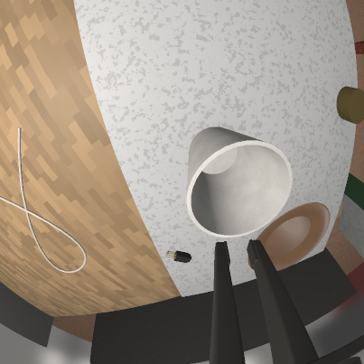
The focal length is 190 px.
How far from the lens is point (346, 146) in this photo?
230mm

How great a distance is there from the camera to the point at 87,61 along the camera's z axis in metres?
0.154

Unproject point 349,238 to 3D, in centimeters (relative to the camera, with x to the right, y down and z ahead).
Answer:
(190.1, 65.5, 151.7)

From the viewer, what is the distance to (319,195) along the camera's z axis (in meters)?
0.273

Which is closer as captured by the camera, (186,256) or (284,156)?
(284,156)

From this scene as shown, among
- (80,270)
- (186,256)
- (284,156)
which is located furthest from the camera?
(80,270)

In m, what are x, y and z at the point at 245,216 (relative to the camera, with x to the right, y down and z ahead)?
(0.059, 0.032, 0.169)

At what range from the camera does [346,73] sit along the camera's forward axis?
0.171 m

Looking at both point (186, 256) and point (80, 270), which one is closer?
point (186, 256)

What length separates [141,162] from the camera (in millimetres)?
217

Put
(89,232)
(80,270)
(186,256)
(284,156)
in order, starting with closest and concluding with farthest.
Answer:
(284,156), (89,232), (186,256), (80,270)

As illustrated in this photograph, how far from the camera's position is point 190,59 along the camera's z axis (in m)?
0.166

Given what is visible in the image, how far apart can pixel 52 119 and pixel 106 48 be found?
103 mm

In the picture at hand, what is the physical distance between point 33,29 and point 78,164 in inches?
7.29

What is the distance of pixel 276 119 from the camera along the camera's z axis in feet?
0.668

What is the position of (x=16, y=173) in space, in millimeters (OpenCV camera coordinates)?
(-244, -10, 207)

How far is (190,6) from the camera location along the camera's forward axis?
0.136 metres

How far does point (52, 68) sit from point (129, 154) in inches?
5.53

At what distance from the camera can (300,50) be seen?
0.160 meters

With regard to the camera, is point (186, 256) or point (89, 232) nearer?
point (89, 232)

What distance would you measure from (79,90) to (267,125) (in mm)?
221

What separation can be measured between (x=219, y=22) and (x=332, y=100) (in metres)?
0.188

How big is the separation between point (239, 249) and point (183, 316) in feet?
1.416
